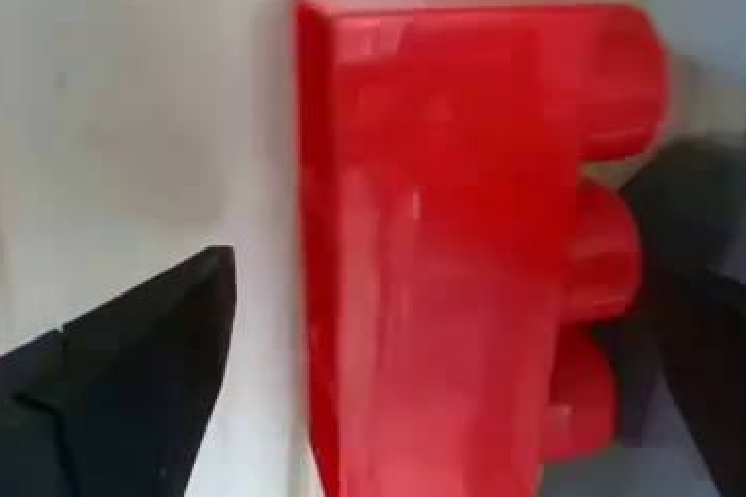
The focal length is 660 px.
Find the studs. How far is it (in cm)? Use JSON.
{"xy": [614, 285], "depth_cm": 10.7}
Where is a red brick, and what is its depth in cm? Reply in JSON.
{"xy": [440, 244], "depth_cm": 9.2}
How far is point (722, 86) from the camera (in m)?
0.137
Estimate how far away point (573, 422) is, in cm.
11.7
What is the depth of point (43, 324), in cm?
11.8
